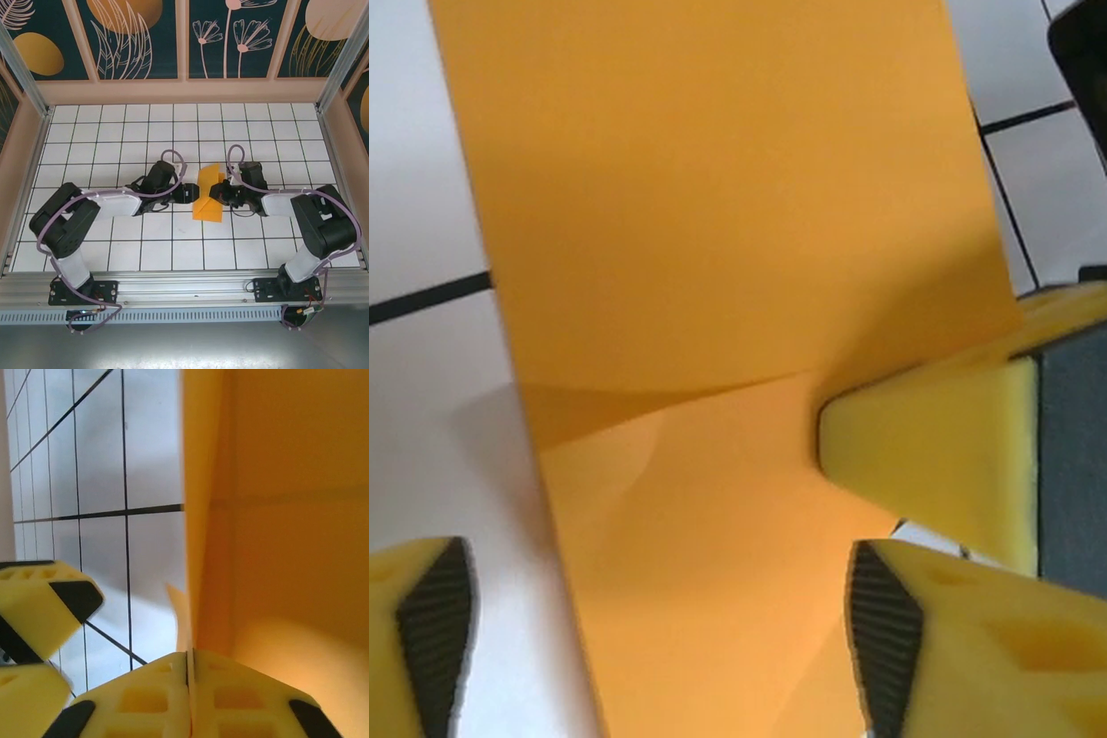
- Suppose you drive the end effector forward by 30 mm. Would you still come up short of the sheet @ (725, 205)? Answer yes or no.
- yes
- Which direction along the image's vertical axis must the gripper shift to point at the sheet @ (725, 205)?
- up
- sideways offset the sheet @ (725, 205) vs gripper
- 13 mm right
